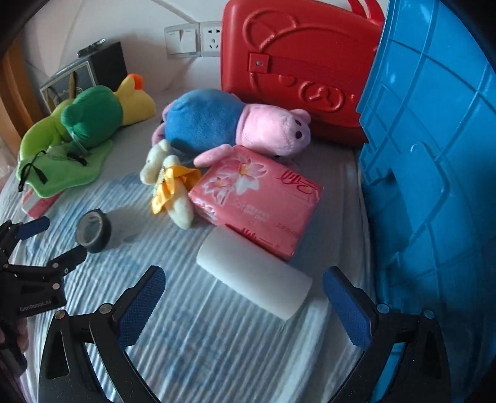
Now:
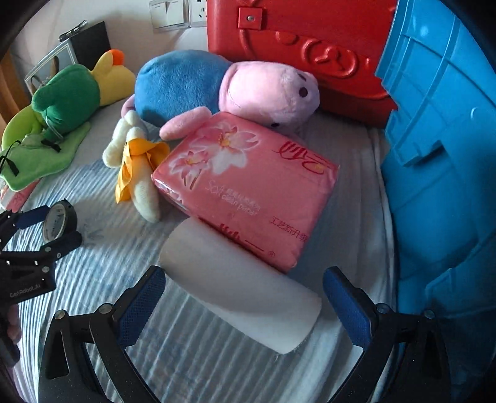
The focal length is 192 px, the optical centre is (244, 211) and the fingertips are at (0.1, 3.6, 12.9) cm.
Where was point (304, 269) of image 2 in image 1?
[299, 259]
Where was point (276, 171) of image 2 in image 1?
[278, 192]
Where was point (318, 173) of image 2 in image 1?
[307, 193]
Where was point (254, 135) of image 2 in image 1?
[263, 166]
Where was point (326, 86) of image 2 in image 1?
[318, 119]
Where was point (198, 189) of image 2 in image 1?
[227, 204]
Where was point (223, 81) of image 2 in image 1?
[239, 121]
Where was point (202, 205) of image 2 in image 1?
[230, 215]
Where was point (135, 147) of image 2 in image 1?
[175, 172]
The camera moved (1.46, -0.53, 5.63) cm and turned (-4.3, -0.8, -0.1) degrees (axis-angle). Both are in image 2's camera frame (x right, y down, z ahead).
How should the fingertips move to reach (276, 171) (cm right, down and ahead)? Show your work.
Match in image 1: (278, 192)
Lens distortion: small
Corrected for the turn = (278, 192) rotated by (4.3, 0.8, 0.1) degrees = (281, 177)
Parallax in y = 177 - 171 = 6 px, too small to triangulate
Depth ≈ 11.8 cm
Right of the camera = (x - centre x) × depth / focal length = (276 - 244) × 11.8 / 192 = 2.0 cm
Down from the camera = (y - centre y) × depth / focal length = (171 - 211) × 11.8 / 192 = -2.5 cm
Offset = (right, down, depth) - fingertips = (2.0, -2.5, 11.8) - (0.1, 3.6, 12.9) = (1.9, -6.1, -1.1) cm
Would closing now pinch that exact spot? no
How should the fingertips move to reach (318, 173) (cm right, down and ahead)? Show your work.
Match in image 1: (307, 193)
Lens distortion: small
Corrected for the turn = (307, 193) rotated by (4.3, 0.8, 0.1) degrees = (311, 178)
Parallax in x = 311 - 318 = -7 px, too small to triangulate
Depth ≈ 11.8 cm
Right of the camera ≈ 4.8 cm
Down from the camera ≈ -2.5 cm
Offset = (right, down, depth) - fingertips = (4.8, -2.5, 11.8) - (0.1, 3.6, 12.9) = (4.7, -6.1, -1.1) cm
Would closing now pinch that exact spot? no
